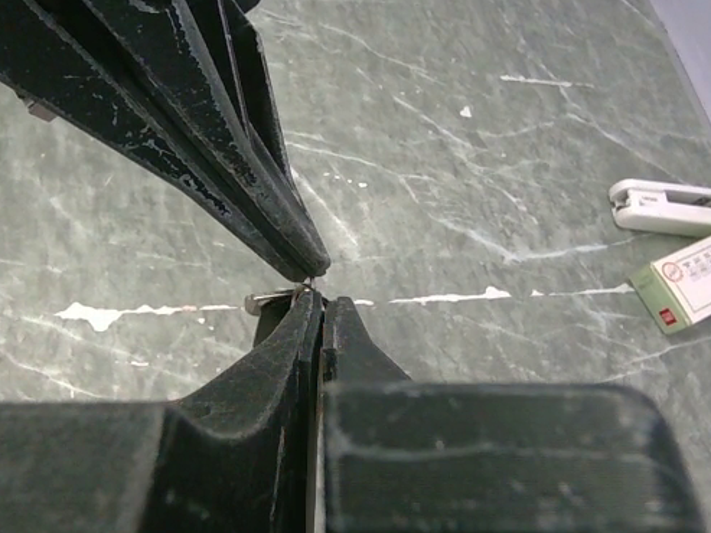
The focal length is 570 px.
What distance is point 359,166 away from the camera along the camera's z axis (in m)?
0.469

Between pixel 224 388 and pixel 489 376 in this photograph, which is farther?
pixel 489 376

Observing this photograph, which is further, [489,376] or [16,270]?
[489,376]

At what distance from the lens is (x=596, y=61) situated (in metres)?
0.592

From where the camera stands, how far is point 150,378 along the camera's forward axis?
36.7 centimetres

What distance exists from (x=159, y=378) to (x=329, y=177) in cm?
20.0

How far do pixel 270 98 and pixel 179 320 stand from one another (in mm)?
255

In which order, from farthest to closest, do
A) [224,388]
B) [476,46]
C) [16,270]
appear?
[476,46], [16,270], [224,388]

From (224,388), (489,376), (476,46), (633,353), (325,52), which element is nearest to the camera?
(224,388)

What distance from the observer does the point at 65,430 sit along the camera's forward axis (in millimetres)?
33

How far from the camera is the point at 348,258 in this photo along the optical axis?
0.433m

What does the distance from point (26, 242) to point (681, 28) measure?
706 mm

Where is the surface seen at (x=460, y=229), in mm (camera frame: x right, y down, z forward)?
(86, -30, 466)

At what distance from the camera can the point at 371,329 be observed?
0.415 meters

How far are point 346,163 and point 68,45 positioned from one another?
0.365 metres

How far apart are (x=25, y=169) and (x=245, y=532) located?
426 mm

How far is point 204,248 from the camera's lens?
16.12 inches

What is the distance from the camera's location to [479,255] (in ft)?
1.511

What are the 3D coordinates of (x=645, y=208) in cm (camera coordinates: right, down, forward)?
(24.8, -5.0, 48.4)

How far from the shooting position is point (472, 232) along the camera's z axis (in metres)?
0.468

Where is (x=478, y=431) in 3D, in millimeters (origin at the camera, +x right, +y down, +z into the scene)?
(7, 9, 33)

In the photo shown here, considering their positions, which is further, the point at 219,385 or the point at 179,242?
the point at 179,242

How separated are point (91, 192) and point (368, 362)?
0.373 metres
